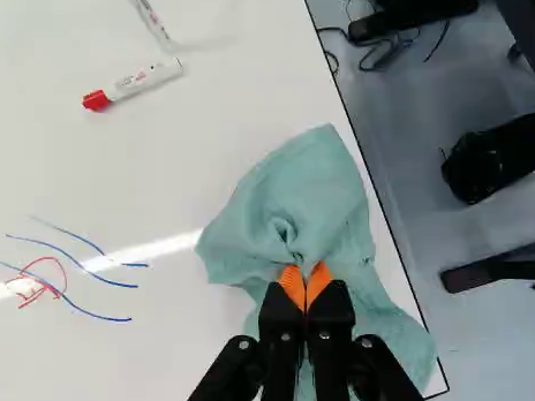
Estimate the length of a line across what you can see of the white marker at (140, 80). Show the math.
Actual size ≈ 12.1 cm
Endpoints: (84, 105), (180, 63)
Size in pixels = sqrt((180 - 84)^2 + (105 - 63)^2) = 105 px
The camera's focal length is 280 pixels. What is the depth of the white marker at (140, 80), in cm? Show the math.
Distance from the camera = focal length * actual size / size in pixels = 280 * 12.1 / 105 = 32.3 cm
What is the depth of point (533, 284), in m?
1.043
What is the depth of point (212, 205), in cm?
31.0
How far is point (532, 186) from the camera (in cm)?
112.2
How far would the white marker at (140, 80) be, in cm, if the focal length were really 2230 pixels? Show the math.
Distance from the camera = focal length * actual size / size in pixels = 2230 * 12.1 / 105 = 257.0 cm
